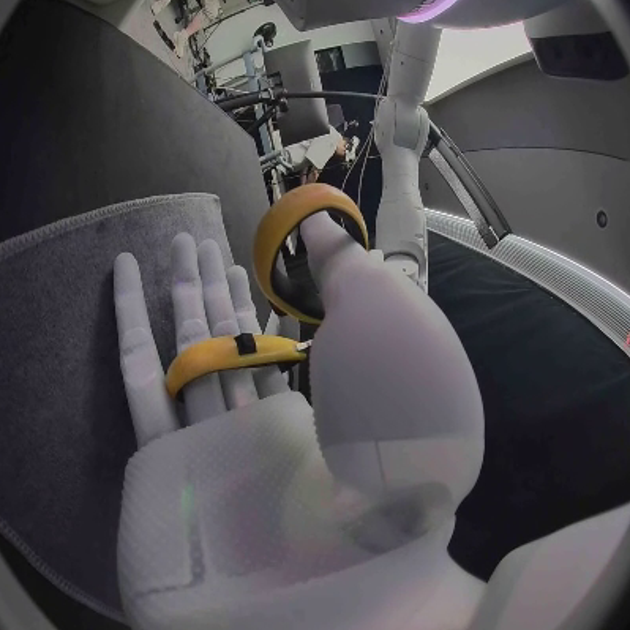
From the lens, the spot at pixel (x=152, y=315) is about thirteen centimetres away.
In the real scene, the spot at pixel (x=183, y=177) and the spot at pixel (x=264, y=86) are separated by one hundred thirty-six centimetres, point to point.
From the look of it, the spot at pixel (x=329, y=59) is two hundred centimetres from the camera.
Measured point to point, the spot at pixel (x=144, y=245) and the spot at pixel (x=411, y=166) are forty-eight centimetres apart.
A string stretched from the spot at pixel (x=488, y=259) to the spot at pixel (x=152, y=315) would measure two hundred thirty-two centimetres.
Between the spot at pixel (x=144, y=245) and the spot at pixel (x=411, y=166), the one that lies farther from the camera is the spot at pixel (x=411, y=166).
Looking at the spot at pixel (x=488, y=259) and the spot at pixel (x=183, y=177), the one further back is the spot at pixel (x=488, y=259).
